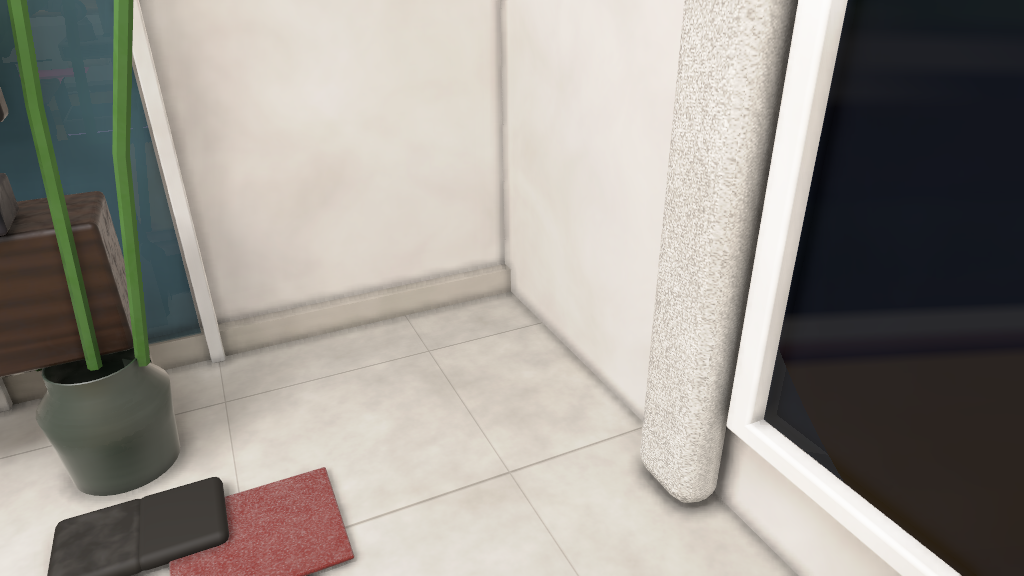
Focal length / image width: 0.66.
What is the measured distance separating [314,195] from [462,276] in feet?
1.92

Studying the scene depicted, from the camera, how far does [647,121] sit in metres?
1.52

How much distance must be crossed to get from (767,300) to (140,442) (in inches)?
55.04

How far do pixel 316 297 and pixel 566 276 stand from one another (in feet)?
2.70

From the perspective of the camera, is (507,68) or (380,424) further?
(507,68)

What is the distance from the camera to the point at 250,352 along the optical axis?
2130 millimetres

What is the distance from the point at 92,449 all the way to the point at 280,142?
941 millimetres

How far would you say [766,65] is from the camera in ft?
3.54

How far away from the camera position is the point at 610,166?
5.561 feet

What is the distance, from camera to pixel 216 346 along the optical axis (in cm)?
205.5

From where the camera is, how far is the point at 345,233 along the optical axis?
216.6 centimetres

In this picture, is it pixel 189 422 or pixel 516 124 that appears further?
pixel 516 124

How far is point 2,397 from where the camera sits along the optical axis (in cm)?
185.6

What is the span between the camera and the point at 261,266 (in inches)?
82.43

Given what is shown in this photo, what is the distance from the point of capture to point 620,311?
179.6cm

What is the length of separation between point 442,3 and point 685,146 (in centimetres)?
109.2

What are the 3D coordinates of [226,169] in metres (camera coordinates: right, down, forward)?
(-0.813, -0.337, 1.933)

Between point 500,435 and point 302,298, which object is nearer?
point 500,435

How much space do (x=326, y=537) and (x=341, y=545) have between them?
0.04 metres

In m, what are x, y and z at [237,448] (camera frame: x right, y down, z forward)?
(-0.699, 0.409, 1.730)

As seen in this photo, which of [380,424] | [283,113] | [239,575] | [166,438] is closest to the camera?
[239,575]

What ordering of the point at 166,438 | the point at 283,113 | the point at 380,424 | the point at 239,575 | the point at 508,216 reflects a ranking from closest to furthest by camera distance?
the point at 239,575 < the point at 166,438 < the point at 380,424 < the point at 283,113 < the point at 508,216

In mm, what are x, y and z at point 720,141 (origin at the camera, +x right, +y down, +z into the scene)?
(353, -248, 1150)
